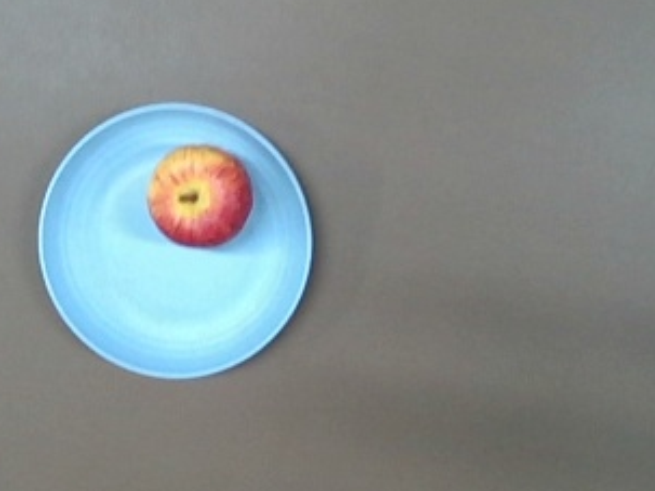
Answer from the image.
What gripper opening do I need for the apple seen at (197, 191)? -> 7.0 cm.
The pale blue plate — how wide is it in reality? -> 20.0 cm.
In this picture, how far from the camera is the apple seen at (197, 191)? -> 56.6 cm.
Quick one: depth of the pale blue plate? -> 63.0 cm.
